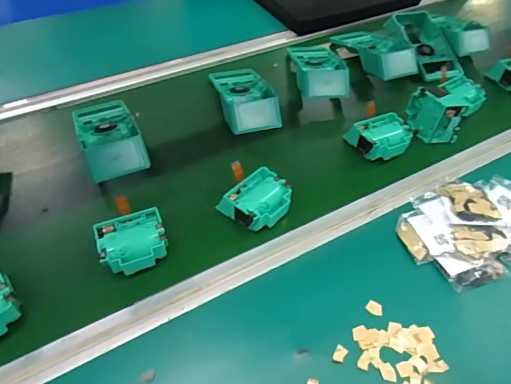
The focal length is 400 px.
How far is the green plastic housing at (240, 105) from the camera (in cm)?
66.8
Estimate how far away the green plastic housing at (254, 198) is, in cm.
51.8
